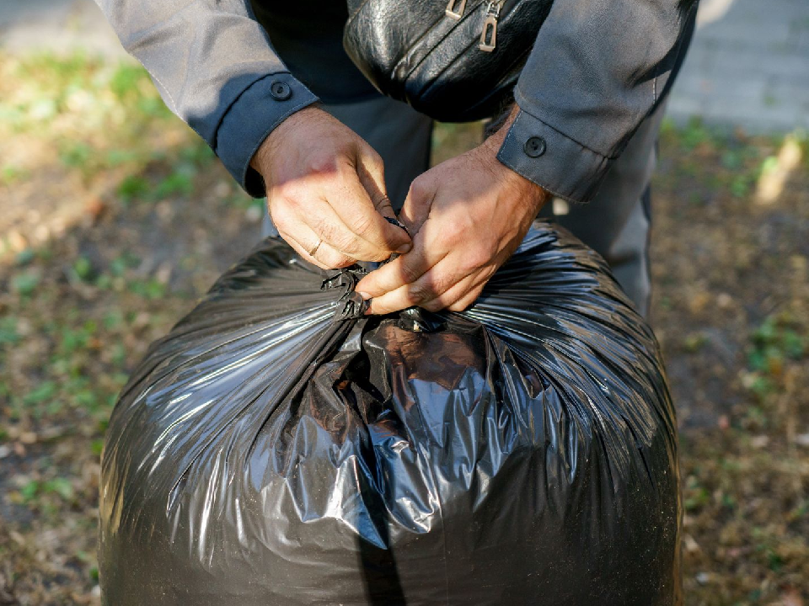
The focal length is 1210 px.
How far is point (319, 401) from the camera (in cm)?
107.2
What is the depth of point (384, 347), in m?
1.120
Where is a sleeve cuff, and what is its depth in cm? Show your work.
Pixel: (257, 124)
Edge pixels: (229, 172), (287, 72)
Size in the image = √((287 − 229)² + (172 − 72)²) = 116 px
Physical size ≈ 11.0 cm
Distance from the camera = focal length × physical size ÷ size in the image = 1210 × 11.0 ÷ 116 = 114.7 cm
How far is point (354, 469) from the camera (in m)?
1.006
